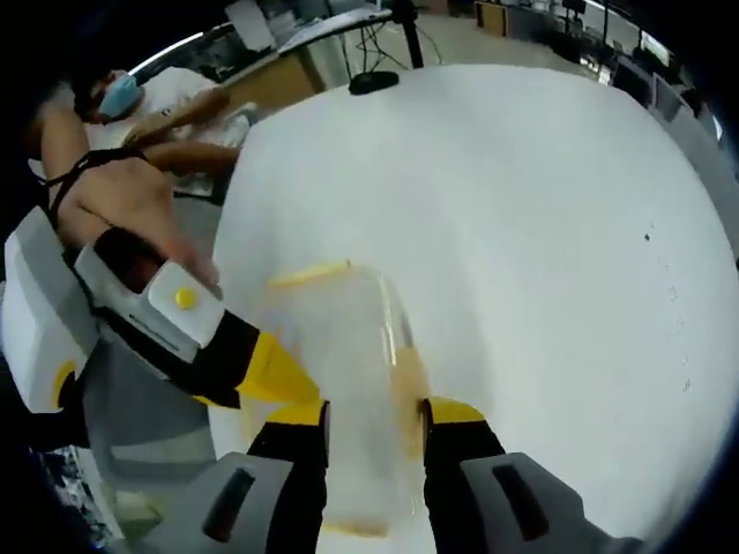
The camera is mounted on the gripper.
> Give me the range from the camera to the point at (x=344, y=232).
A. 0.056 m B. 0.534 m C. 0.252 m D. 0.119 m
C
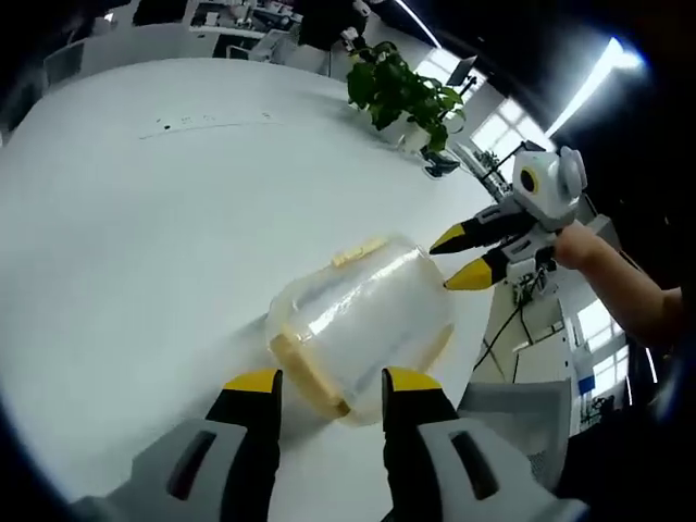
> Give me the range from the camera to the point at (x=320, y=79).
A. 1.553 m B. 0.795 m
B
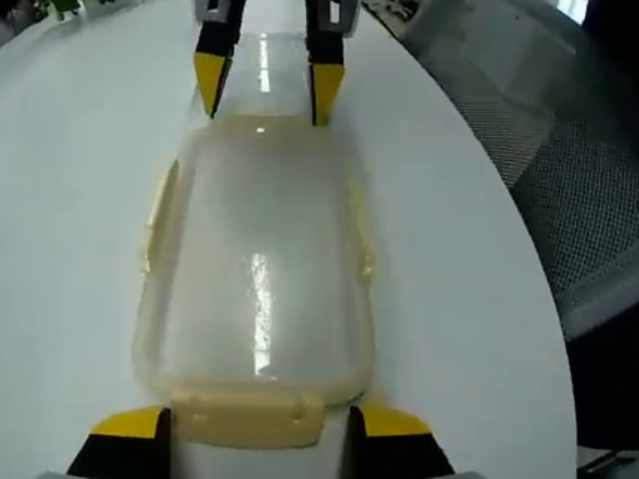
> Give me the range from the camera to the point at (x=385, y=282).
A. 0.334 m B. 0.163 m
B
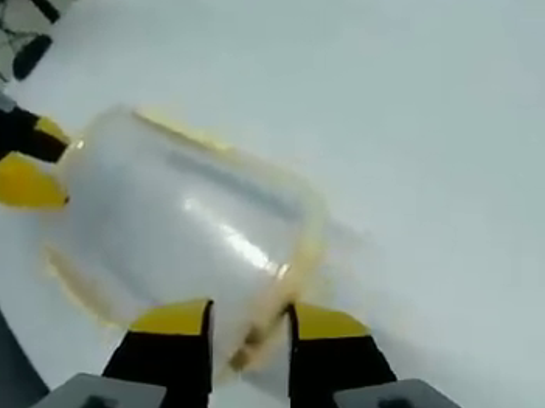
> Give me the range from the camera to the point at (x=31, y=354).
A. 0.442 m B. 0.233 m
B
